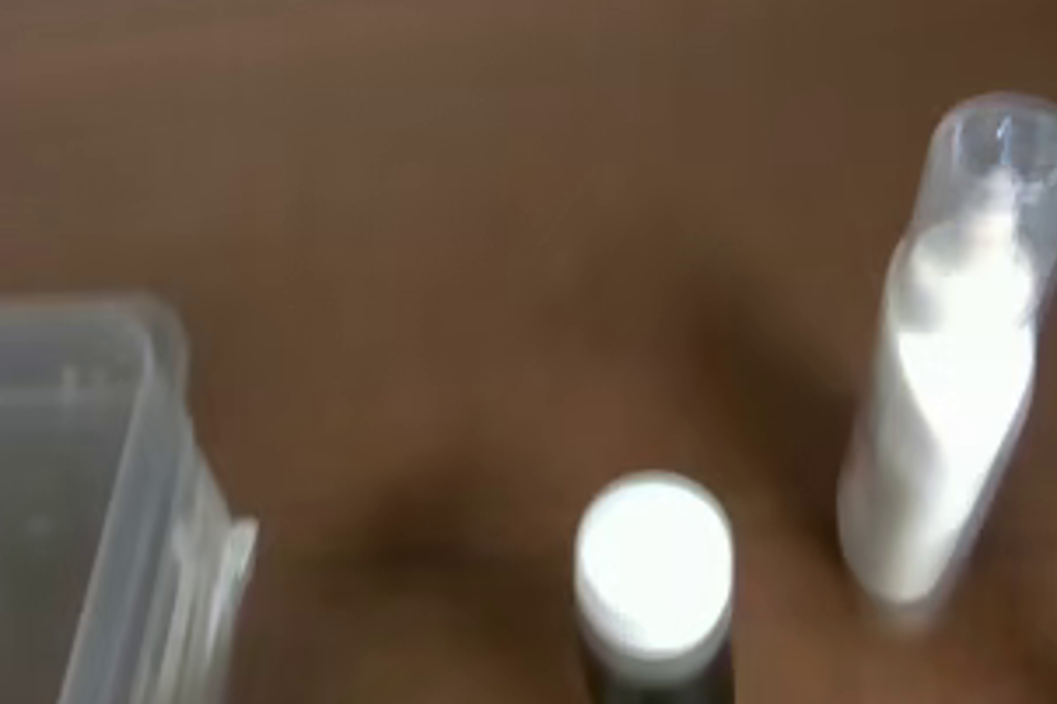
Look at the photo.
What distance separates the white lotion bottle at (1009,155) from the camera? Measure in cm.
22 centimetres
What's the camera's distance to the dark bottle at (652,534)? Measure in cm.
21 centimetres
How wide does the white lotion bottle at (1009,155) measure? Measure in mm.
33 millimetres
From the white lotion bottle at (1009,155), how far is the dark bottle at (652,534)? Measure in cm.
10 centimetres
